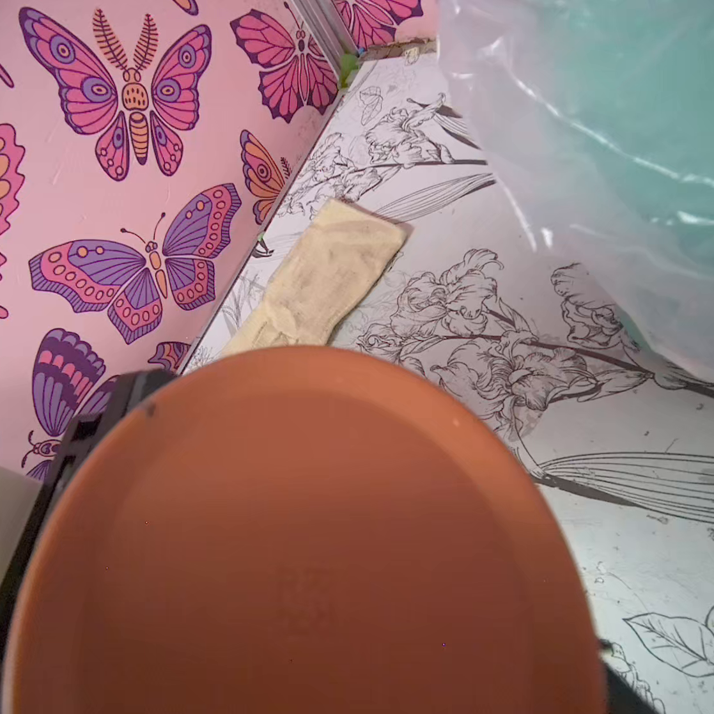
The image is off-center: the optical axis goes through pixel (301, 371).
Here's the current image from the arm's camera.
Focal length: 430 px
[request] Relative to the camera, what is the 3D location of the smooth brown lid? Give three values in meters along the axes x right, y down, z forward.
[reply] (0.001, 0.030, 0.066)
